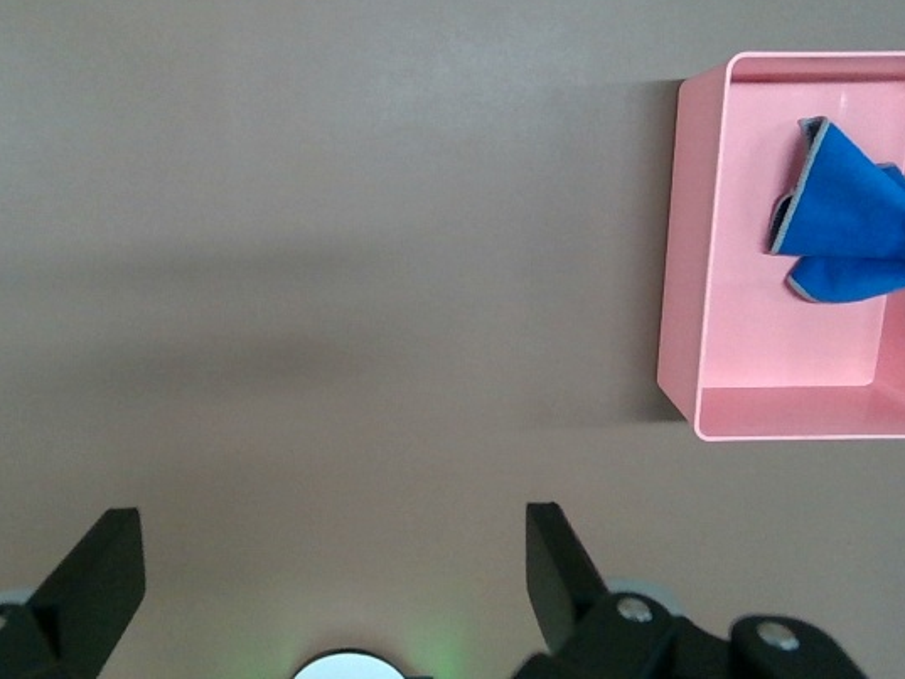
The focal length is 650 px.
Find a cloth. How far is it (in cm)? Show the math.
Location: (856, 216)
Edge pixels: (842, 130), (842, 302)
Apparent size = 302 - 130 = 172 px
Actual size ≈ 15.6 cm
Distance = focal length * actual size / apparent size = 650 * 15.6 / 172 = 59.0 cm
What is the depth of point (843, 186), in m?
0.564
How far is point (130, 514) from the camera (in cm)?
14.6
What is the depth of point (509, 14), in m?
0.585
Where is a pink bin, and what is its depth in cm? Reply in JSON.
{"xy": [688, 258], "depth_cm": 57.1}
